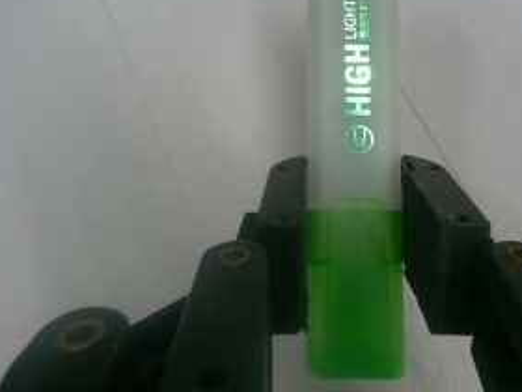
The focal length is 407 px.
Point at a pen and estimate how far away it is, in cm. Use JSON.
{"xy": [353, 176], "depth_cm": 8.4}
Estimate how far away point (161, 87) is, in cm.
16.3
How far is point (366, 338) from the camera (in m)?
0.079
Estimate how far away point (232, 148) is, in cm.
15.4
